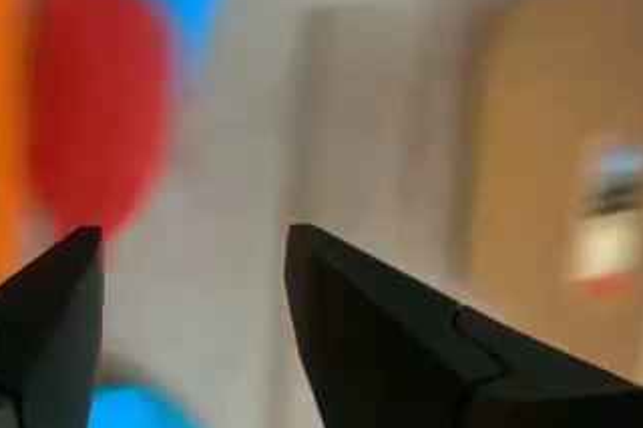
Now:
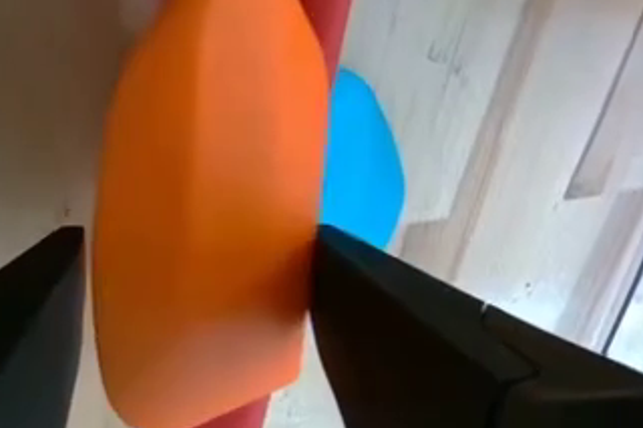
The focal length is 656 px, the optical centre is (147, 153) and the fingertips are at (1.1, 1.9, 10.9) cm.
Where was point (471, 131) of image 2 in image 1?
[257, 403]
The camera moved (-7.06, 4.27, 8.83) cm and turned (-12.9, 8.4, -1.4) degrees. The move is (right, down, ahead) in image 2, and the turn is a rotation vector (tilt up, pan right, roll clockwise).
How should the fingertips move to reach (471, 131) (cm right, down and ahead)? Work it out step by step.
In image 1: (257, 403)
Lens distortion: small
With the camera's turn undone = (257, 403) rotated by (12.9, -8.4, 1.4) degrees = (152, 244)
Parallax in x = 152 − 471 = -319 px
Pixels from centre = 152 − 147 = 5 px
Depth = (focal length × move right − pixels from centre × move ahead) ÷ parallax = (656 × (-7.06) − 5 × 8.83) ÷ (-319) = (-4631.36 − 44.15) ÷ (-319) = -4675.51 ÷ (-319) = 14.7 cm
Right of the camera = (x − centre x) × depth ÷ focal length = (471 − 147) × 14.7 ÷ 656 = 7.3 cm
Down from the camera = (y − centre y) × depth ÷ focal length = (131 − 153) × 14.7 ÷ 656 = -0.5 cm
Offset = (right, down, depth) − fingertips = (7.3, -0.5, 14.7) − (1.1, 1.9, 10.9) = (6.2, -2.4, 3.8) cm
Is that point where the fingertips would close? no
